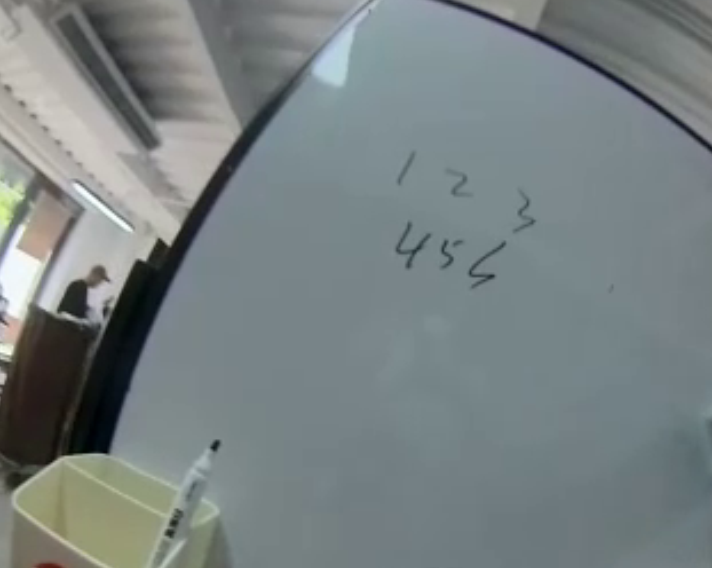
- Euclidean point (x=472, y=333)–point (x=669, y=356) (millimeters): 242
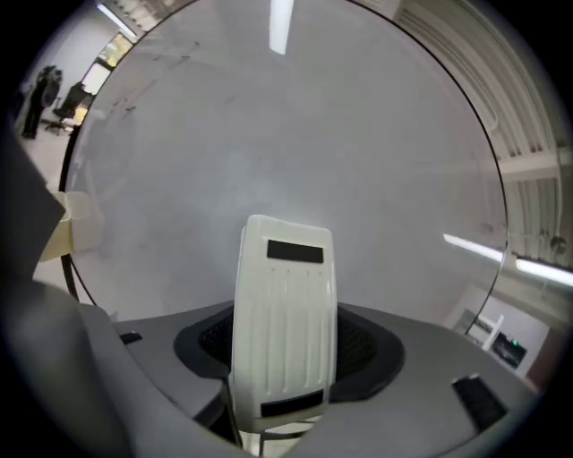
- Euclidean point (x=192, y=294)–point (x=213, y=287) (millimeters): 26
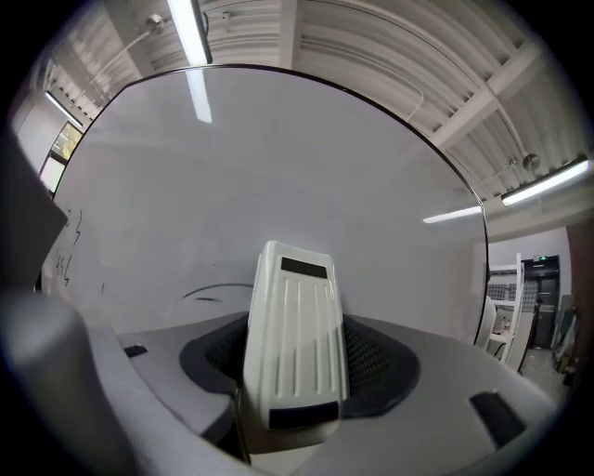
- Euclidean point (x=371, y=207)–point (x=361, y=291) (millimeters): 91
